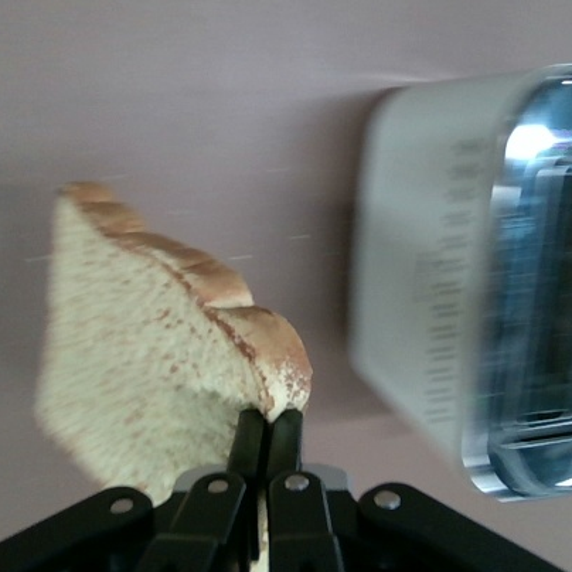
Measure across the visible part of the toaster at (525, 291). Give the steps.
Real size ≈ 23.4 cm
Edge pixels: (494, 494), (560, 66)
Size in the image = sqrt((560 - 494)^2 + (494 - 66)^2) = 433 px
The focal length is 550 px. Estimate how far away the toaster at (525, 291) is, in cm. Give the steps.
Depth = focal length * real size / size in the image = 550 * 23.4 / 433 = 29.7 cm
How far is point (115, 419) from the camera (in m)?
0.187
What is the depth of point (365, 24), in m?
0.413
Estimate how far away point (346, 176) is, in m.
0.432
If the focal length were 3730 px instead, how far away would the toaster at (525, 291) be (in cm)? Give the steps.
Depth = focal length * real size / size in the image = 3730 * 23.4 / 433 = 201.6 cm
